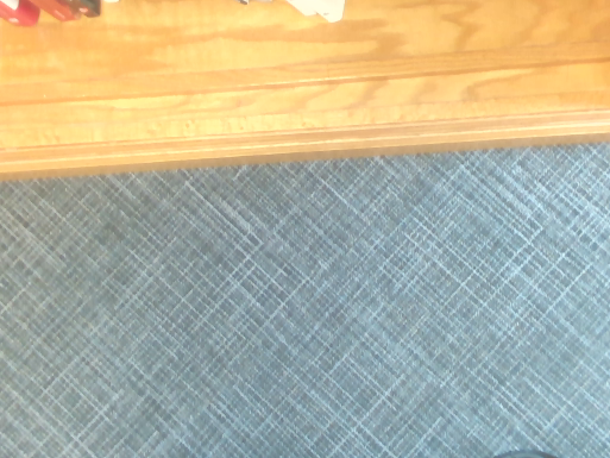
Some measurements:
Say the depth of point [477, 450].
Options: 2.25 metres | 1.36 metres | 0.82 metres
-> 0.82 metres
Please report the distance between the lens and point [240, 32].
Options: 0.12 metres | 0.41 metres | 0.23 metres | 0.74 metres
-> 0.74 metres
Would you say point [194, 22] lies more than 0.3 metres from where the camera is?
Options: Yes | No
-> Yes
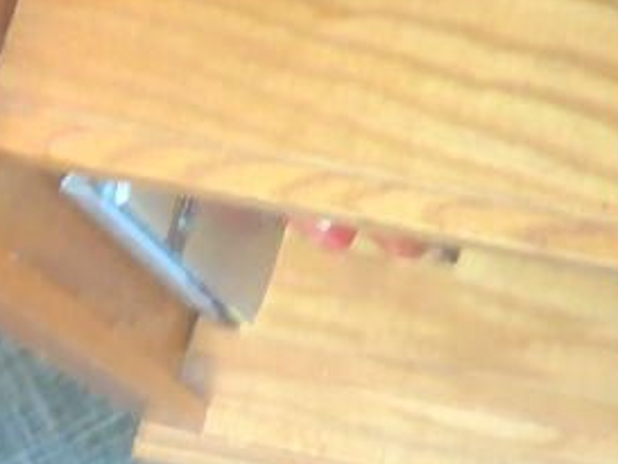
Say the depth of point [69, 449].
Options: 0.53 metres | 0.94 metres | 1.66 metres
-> 0.94 metres
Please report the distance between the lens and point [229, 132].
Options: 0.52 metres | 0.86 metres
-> 0.52 metres
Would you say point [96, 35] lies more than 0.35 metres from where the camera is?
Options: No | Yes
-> Yes
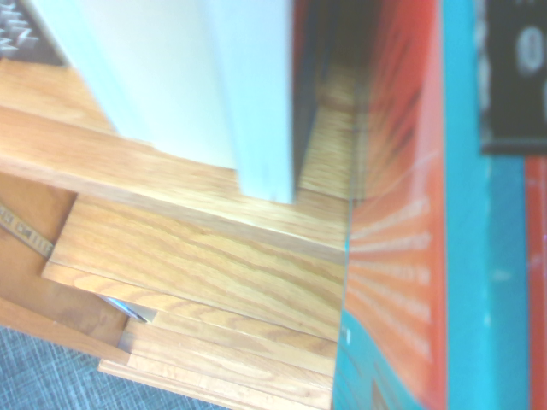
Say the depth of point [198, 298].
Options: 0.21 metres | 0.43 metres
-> 0.43 metres
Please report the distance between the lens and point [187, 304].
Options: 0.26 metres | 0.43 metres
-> 0.43 metres
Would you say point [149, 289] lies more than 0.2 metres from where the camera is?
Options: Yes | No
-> Yes
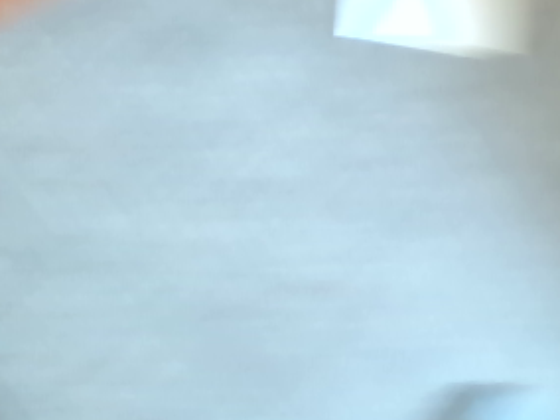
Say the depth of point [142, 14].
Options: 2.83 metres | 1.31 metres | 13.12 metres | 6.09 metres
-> 1.31 metres
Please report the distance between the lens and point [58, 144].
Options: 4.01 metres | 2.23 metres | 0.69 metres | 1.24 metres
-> 1.24 metres
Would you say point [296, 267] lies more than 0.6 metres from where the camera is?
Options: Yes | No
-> Yes
